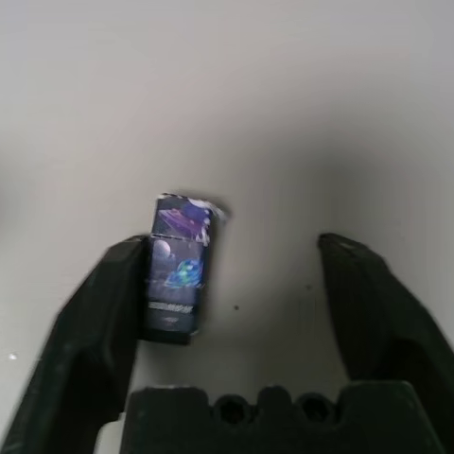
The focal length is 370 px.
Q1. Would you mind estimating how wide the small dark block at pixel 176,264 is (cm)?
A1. Roughly 1.7 cm

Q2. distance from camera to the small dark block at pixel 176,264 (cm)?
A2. Roughly 10.8 cm

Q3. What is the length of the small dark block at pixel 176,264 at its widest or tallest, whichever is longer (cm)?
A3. Roughly 4.2 cm

